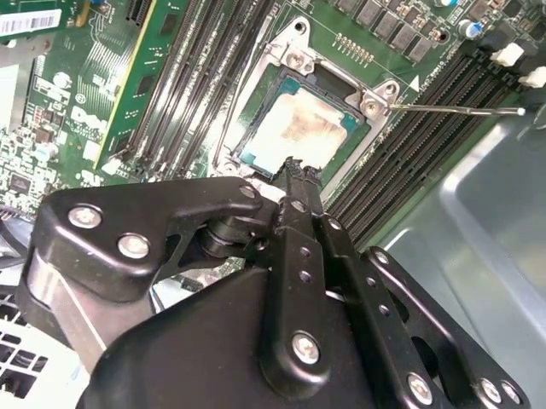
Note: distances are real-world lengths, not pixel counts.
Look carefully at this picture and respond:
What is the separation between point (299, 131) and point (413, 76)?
6.4 cm

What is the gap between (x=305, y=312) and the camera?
7.0 cm

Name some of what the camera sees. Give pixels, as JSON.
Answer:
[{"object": "thin locking lever", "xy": [451, 110]}]

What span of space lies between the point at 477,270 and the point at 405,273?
0.222 feet

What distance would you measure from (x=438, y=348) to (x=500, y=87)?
0.142 meters

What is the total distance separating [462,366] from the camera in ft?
0.282

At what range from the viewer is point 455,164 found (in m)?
0.198

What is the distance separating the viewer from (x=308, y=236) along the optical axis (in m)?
0.108

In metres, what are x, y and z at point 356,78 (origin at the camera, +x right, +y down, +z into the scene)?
(0.043, -0.063, 0.170)

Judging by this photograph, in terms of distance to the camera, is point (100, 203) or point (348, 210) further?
point (348, 210)

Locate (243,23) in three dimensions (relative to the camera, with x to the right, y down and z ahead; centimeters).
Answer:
(-1.3, -8.4, 15.8)

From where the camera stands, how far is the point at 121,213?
7.5 cm

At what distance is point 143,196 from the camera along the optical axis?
3.33 inches

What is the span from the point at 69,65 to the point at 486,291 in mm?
228

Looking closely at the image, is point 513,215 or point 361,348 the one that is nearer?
point 361,348

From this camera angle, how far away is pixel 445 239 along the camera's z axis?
0.184 meters

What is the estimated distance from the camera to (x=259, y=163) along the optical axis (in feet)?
0.628

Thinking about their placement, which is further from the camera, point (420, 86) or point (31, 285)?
point (420, 86)
